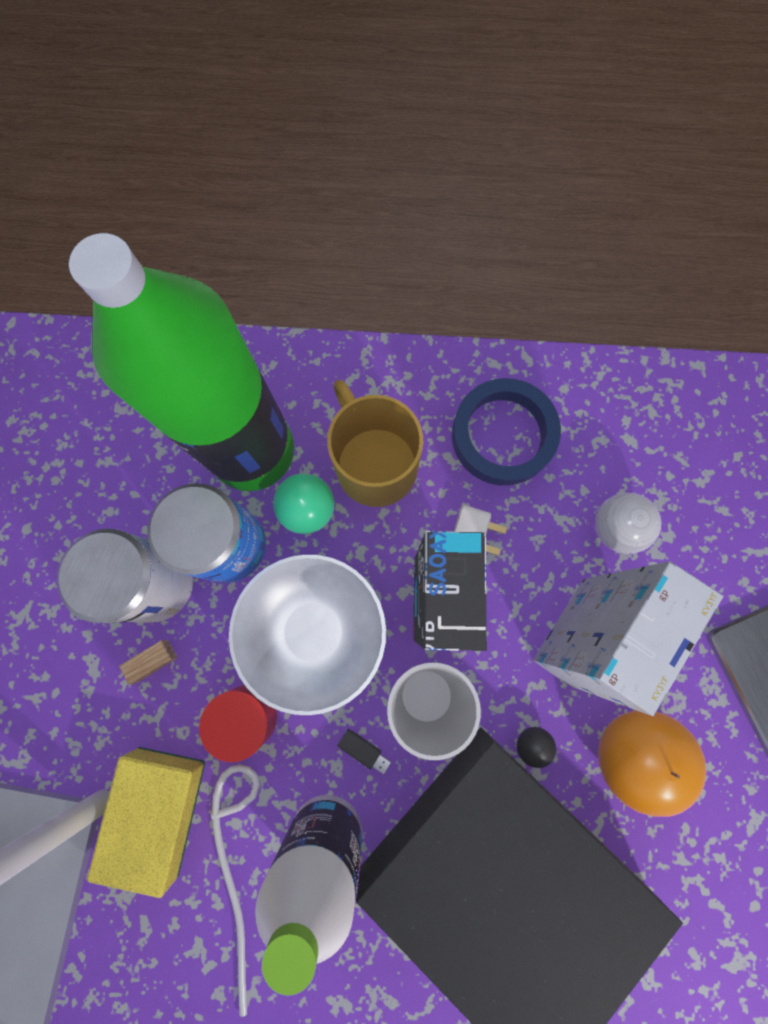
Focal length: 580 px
Query: How wide does the hand have to open to take the cylinder at pixel x=236, y=725 (centimetres)?
Result: 5.6 cm
Query: Find the true width of the can at pixel x=205, y=534. [centimetres]
Result: 7.1 cm
Query: Say the depth of the box at pixel x=629, y=633. [centimetres]
Result: 37.7 cm
Query: When you look at this photo, can you tell me which of the two, the can at pixel x=205, y=534 or the mug at pixel x=374, y=447, is positioned farther away from the camera that took it?
Result: The mug
Query: I'd like the distance from the camera to the cylinder at pixel x=236, y=725. [centimetres]
Result: 49.2 cm
